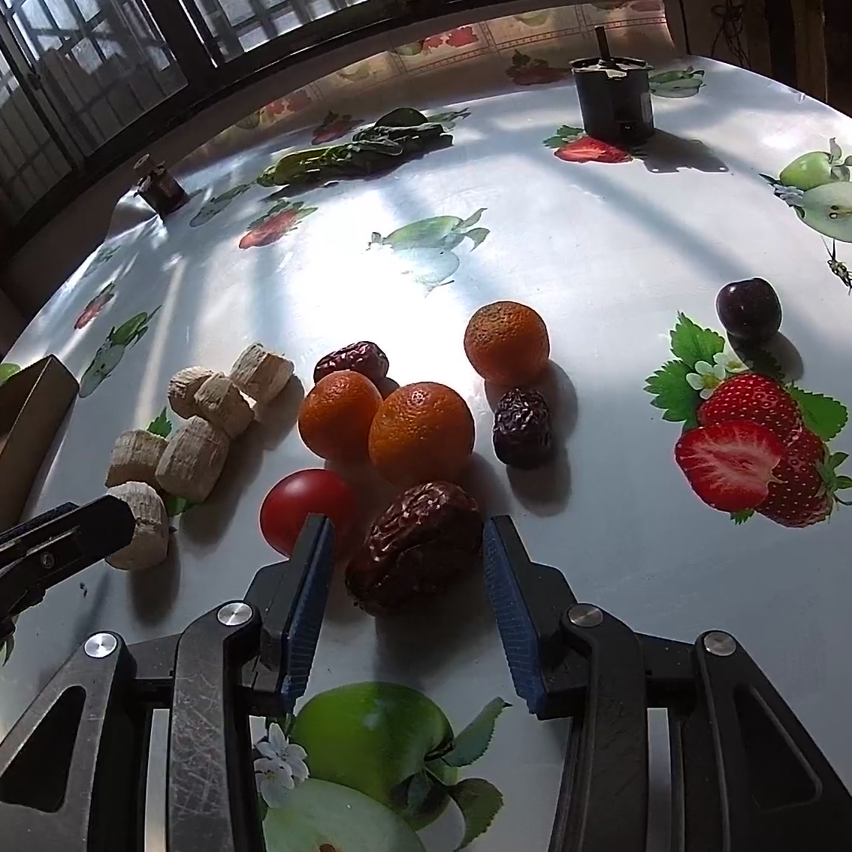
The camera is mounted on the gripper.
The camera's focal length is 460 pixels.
To reach the tomato at x=305, y=492, the dark cherry at x=747, y=306 would have to move horizontally in the image, toward the left.
The wrinkled dark red date at x=426, y=539, as compared with the dark cherry at x=747, y=306, is found further to the left in the image.
The way the tomato at x=305, y=492 must go, vertically in the frame, to land at the dark cherry at x=747, y=306 is up.
